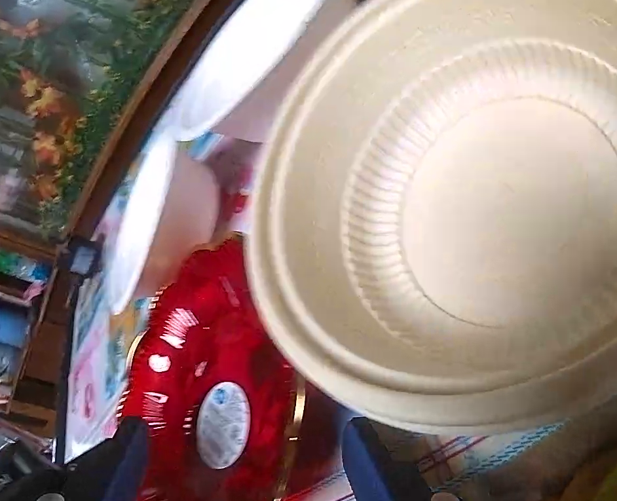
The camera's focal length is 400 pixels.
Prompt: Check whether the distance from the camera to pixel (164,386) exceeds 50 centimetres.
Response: No.

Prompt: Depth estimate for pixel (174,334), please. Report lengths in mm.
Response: 211 millimetres.

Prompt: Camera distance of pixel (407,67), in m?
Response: 0.141 metres.

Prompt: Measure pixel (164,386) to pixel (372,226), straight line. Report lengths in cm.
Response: 14.8 centimetres.

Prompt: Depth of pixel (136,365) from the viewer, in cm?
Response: 21.7 centimetres.

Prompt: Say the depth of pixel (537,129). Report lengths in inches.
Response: 4.6 inches.

